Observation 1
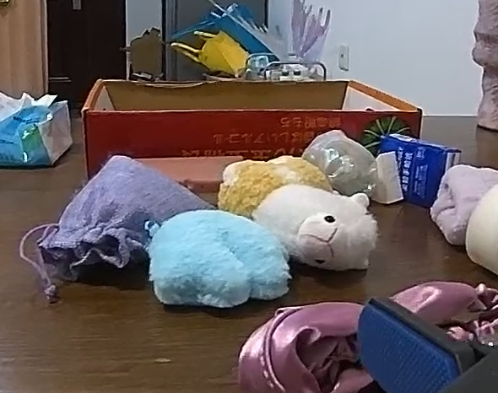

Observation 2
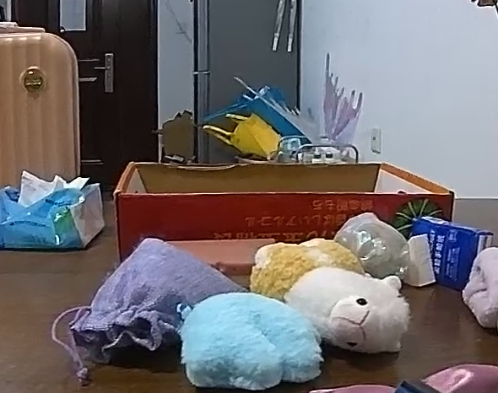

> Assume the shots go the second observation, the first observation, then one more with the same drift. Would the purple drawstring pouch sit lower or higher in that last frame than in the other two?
higher
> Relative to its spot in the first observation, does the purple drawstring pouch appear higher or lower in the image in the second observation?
lower
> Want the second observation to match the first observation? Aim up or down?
down
